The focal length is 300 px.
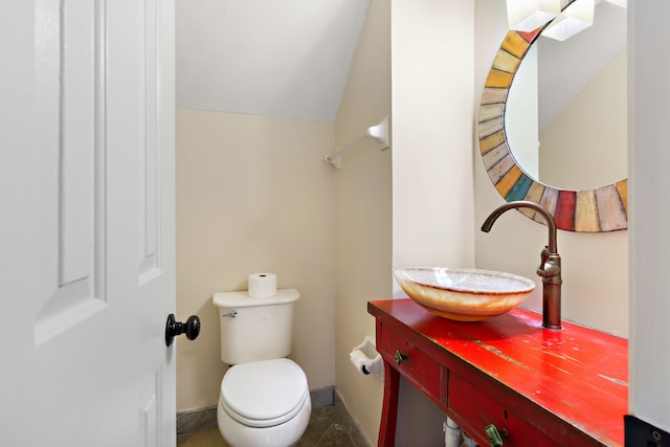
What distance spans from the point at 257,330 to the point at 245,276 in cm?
33

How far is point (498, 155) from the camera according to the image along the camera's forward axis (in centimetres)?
116

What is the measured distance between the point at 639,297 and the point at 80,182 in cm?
56

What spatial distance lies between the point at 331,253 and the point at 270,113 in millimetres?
917

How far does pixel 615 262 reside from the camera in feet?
2.69

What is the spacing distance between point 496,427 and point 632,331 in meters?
0.41

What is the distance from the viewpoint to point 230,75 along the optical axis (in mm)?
1601

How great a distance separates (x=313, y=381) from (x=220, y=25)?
6.52 feet

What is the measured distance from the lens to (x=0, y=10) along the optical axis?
0.20 m

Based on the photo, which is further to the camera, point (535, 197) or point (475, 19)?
point (475, 19)

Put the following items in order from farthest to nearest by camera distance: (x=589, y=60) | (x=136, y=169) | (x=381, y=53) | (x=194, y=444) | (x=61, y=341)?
(x=194, y=444), (x=381, y=53), (x=589, y=60), (x=136, y=169), (x=61, y=341)

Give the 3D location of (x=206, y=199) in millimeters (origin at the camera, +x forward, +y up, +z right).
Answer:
(1691, 135, -717)

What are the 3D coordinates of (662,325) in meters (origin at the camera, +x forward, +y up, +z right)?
(0.27, -0.09, 0.29)

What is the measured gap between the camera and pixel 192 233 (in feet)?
5.47

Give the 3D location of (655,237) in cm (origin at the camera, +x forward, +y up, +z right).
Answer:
(27, -1, 29)

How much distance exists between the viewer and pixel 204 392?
168 centimetres

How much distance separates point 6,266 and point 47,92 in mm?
148

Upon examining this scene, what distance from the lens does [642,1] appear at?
283 millimetres

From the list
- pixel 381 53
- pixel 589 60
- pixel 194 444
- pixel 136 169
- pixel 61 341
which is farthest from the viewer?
pixel 194 444

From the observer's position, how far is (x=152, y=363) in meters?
0.51

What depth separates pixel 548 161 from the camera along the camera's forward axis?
3.27 feet

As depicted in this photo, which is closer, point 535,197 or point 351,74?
point 535,197

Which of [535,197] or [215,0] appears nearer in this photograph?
[535,197]
